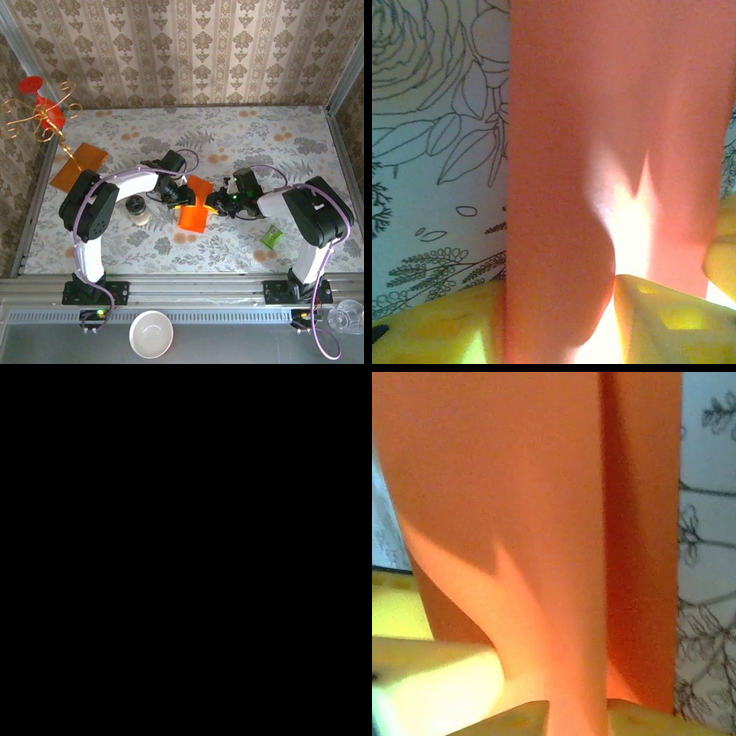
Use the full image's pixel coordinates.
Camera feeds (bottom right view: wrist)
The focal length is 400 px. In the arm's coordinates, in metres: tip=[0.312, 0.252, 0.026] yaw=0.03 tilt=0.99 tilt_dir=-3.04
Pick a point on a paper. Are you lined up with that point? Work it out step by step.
Paper: pixel (518, 473)
Going straight down, the gripper lands at: (594, 709)
Offset right in the picture ~ -0.025 m
Offset up in the picture ~ 0.052 m
Picture right, in the arm's axes = (cos(yaw), sin(yaw)) = (cos(0.03), sin(0.03)) = (1.000, 0.030)
Picture up, in the arm's axes = (-sin(yaw), cos(yaw)) = (-0.030, 1.000)
Move = offset right * picture right + offset up * picture up = -0.025 * (1.000, 0.030) + 0.052 * (-0.030, 1.000) = (-0.027, 0.051) m
New position = tip + move = (0.312, 0.252) + (-0.027, 0.051) = (0.285, 0.303) m
Length of the move = sqrt((-0.027)**2 + 0.051**2) = 0.058 m
Lined up (within 0.02 m)? 0.058 >= 0.02, so no
